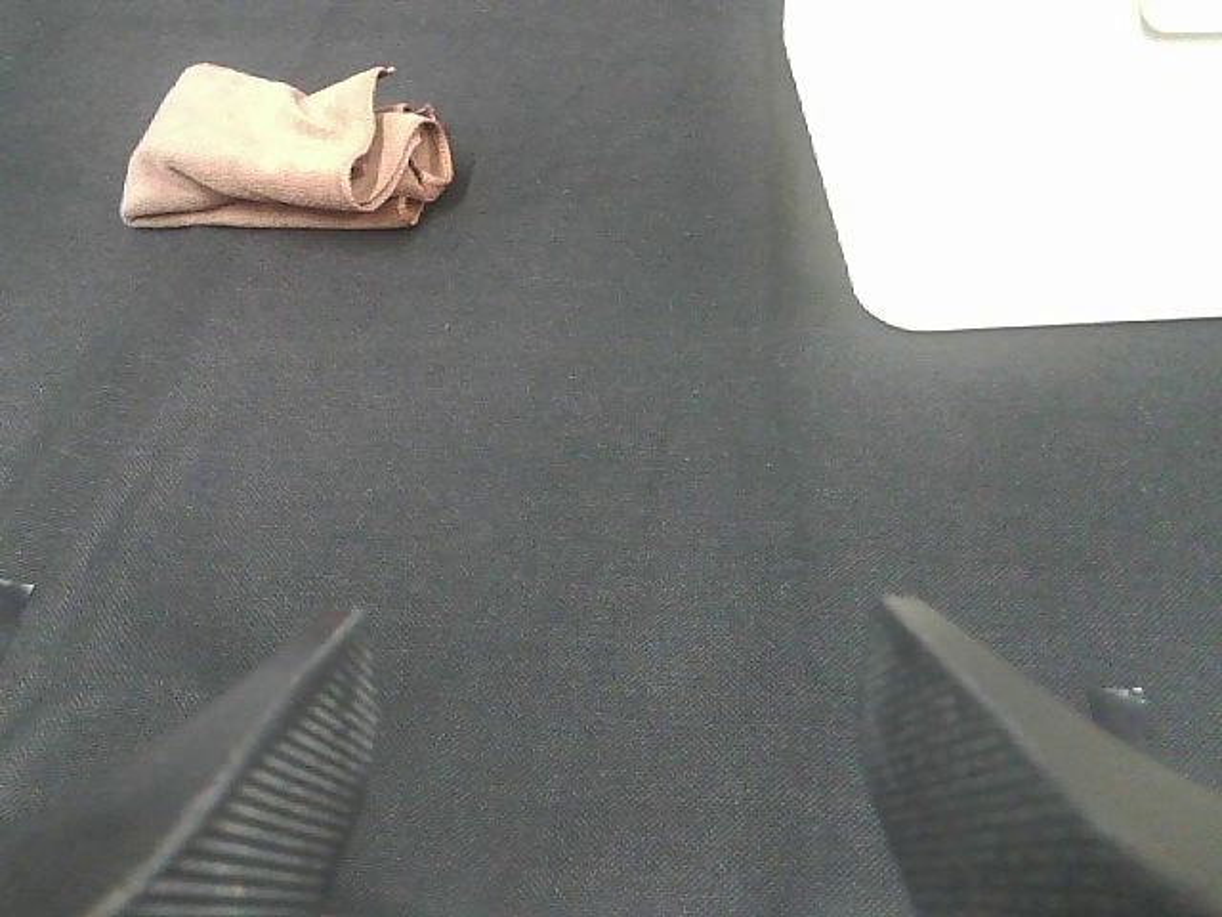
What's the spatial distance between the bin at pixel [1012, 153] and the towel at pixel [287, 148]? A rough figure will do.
I get 15 in.
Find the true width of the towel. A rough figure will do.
I'd say 3 in.
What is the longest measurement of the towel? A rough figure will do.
Around 7 in long.
